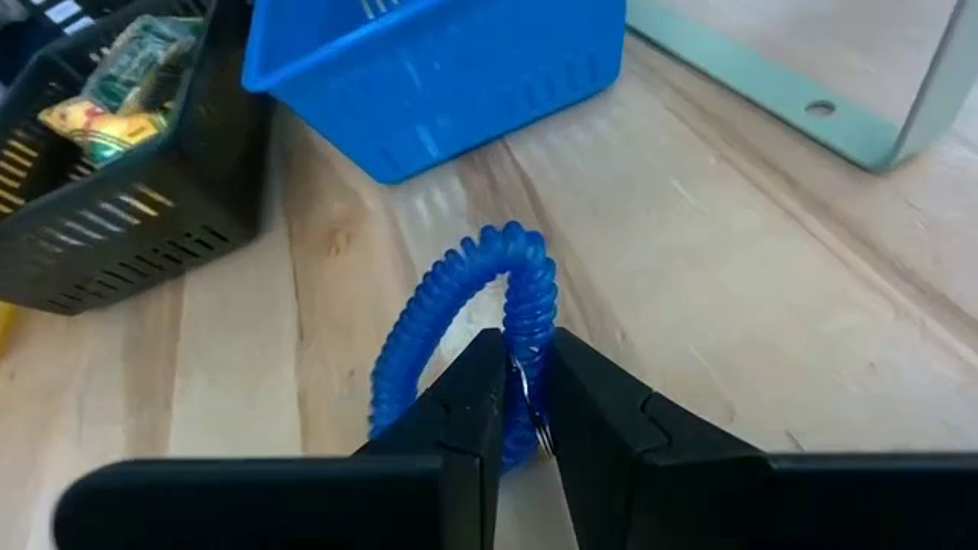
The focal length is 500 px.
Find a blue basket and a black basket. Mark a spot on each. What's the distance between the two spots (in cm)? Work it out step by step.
Blue basket: pixel (413, 77), depth ~ 13.8 cm
Black basket: pixel (130, 222), depth ~ 15.7 cm
Difference across the image ~ 10.1 cm
Depth difference = 15.7 - 13.8 = 1.9 cm
Distance = sqrt(difference across the image**2 + depth difference**2) = sqrt(10.1**2 + 1.9**2) = 10.3 cm
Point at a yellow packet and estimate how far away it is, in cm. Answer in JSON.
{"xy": [107, 135], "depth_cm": 17.1}
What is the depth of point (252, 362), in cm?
15.1
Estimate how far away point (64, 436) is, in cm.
16.0
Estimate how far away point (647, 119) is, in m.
0.15
